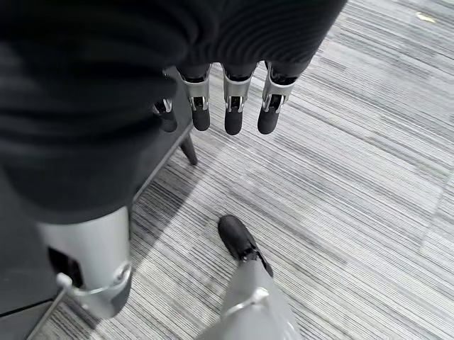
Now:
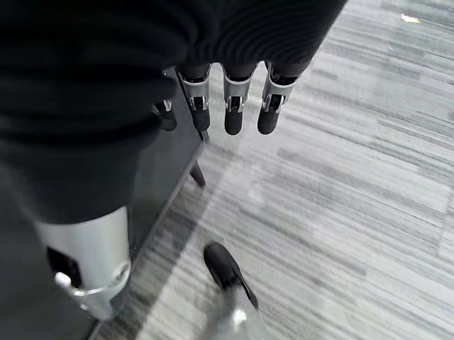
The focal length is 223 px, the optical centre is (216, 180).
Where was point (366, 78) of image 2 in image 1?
[374, 73]
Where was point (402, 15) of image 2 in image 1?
[418, 13]
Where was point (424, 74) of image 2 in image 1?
[433, 74]
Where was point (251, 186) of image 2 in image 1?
[244, 169]
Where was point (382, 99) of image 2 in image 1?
[387, 95]
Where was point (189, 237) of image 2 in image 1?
[174, 214]
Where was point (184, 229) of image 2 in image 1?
[171, 205]
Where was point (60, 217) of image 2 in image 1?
on the gripper
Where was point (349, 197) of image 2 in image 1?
[340, 189]
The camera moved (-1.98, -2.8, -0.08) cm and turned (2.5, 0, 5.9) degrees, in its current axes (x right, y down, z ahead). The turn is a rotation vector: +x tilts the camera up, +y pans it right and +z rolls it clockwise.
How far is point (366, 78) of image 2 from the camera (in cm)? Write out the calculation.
Match in image 1: (374, 73)
Lens distortion: small
With the camera's turn undone = (374, 73) rotated by (-2.5, 0, -5.9) degrees = (360, 70)
Shift in y = 70 − 78 = -8 px, too small to triangulate
Estimated depth ≈ 70.1 cm
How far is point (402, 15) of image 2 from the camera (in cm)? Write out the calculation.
Match in image 1: (418, 13)
Lens distortion: small
With the camera's turn undone = (418, 13) rotated by (-2.5, 0, -5.9) degrees = (394, 9)
Shift in x = 394 − 402 = -8 px, too small to triangulate
Estimated depth ≈ 77.7 cm
